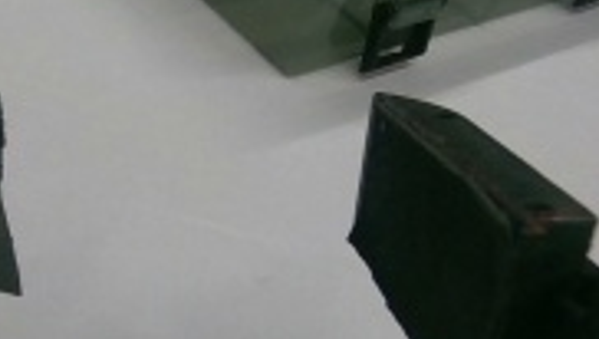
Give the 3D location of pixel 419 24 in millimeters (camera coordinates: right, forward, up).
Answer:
(38, 251, 48)

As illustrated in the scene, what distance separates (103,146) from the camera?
0.195 m

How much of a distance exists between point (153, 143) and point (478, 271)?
13.0 cm

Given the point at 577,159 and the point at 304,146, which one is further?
the point at 577,159

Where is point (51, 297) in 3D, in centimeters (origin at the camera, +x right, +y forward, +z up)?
(-5.7, 15.5, -2.9)

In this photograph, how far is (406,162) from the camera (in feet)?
0.339

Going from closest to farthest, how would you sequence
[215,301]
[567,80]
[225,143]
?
1. [215,301]
2. [225,143]
3. [567,80]

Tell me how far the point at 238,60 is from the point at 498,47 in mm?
104

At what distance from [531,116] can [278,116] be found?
0.290 feet

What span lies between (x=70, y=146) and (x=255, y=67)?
0.243ft

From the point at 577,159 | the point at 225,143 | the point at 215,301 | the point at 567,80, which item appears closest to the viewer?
the point at 215,301

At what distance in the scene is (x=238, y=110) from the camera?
22.2cm

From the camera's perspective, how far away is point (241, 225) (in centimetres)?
18.7

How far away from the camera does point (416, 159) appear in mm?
101

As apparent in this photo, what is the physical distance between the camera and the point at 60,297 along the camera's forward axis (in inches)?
6.15

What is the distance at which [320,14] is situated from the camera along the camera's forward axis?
0.224 meters

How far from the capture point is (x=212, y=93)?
0.225 m

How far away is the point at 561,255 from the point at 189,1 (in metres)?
0.202

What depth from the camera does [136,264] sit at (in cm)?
16.9

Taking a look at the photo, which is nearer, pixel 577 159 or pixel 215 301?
pixel 215 301

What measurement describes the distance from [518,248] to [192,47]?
0.574 feet

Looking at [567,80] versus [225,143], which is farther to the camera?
[567,80]

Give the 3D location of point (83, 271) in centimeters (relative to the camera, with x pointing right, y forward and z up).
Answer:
(-5.1, 16.3, -2.4)
